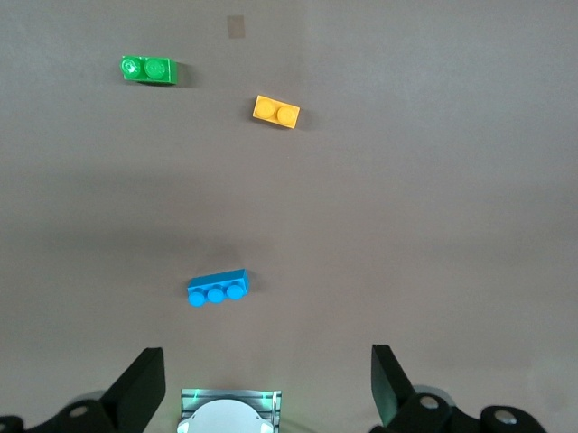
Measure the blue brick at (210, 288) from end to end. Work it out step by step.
Actual span ≈ 9.9 cm
Edges: (189, 293), (249, 282)
Span in the image = √((249 - 189)² + (293 - 282)²) = 61 px
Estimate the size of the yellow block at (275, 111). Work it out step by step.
Actual span ≈ 6.0 cm
Edges: (255, 105), (296, 118)
Span in the image = √((296 - 255)² + (118 - 105)²) = 43 px
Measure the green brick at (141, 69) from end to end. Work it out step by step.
Actual span ≈ 7.1 cm
Edges: (120, 68), (176, 71)
Span in the image = √((176 - 120)² + (71 - 68)²) = 56 px
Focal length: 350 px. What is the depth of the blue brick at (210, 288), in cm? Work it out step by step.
Distance = focal length · actual span / span in the image = 350 · 9.9 / 61 = 56.8 cm
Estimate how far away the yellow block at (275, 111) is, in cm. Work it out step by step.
Distance = focal length · actual span / span in the image = 350 · 6.0 / 43 = 48.8 cm
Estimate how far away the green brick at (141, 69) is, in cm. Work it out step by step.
Distance = focal length · actual span / span in the image = 350 · 7.1 / 56 = 44.4 cm
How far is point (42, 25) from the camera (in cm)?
48.5
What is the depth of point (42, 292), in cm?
60.4
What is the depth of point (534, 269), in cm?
64.1
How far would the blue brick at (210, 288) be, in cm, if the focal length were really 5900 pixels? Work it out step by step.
Distance = focal length · actual span / span in the image = 5900 · 9.9 / 61 = 957.5 cm
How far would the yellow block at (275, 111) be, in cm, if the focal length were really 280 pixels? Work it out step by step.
Distance = focal length · actual span / span in the image = 280 · 6.0 / 43 = 39.1 cm
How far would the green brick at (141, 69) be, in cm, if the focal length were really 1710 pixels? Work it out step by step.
Distance = focal length · actual span / span in the image = 1710 · 7.1 / 56 = 216.8 cm
